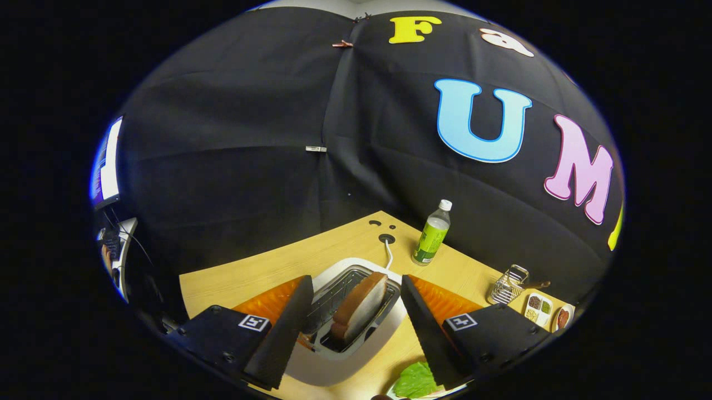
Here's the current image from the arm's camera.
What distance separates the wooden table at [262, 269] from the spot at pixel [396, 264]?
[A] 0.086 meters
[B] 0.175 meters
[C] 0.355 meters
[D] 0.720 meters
C
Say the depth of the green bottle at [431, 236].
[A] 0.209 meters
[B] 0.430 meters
B
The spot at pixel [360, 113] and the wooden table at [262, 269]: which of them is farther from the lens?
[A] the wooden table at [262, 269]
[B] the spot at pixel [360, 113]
B
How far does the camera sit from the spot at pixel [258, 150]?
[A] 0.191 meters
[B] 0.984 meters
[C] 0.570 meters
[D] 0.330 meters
C
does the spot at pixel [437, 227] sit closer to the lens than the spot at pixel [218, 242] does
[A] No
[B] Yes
B
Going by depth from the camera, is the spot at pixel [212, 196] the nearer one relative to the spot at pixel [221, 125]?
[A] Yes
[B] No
B
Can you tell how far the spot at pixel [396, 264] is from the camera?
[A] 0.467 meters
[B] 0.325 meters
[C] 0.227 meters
A
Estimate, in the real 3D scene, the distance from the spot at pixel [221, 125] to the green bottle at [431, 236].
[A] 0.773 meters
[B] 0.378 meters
A
